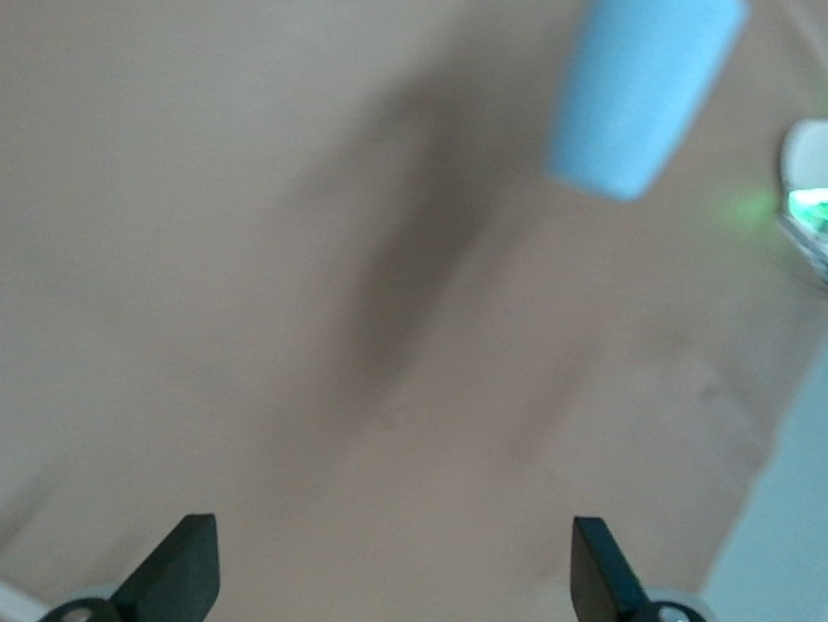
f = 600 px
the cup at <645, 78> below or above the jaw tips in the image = above
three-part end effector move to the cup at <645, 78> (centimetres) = 14 to the right / 19 up / 22 forward
